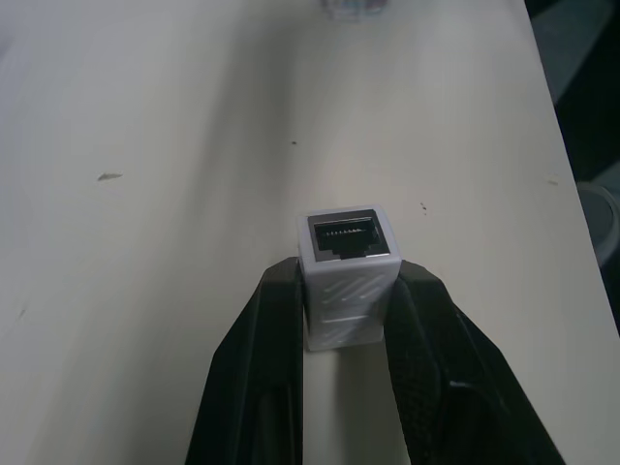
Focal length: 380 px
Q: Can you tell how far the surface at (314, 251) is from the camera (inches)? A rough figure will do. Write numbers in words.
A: three inches
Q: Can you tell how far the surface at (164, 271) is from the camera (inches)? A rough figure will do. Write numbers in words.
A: five inches
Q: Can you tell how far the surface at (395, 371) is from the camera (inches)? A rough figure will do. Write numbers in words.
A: three inches
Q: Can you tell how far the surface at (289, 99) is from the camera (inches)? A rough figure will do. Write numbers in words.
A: six inches
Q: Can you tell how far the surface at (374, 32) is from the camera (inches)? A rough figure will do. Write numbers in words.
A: seven inches
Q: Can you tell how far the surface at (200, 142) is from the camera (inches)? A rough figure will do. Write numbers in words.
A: six inches
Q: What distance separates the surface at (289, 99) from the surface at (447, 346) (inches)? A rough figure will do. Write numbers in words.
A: five inches
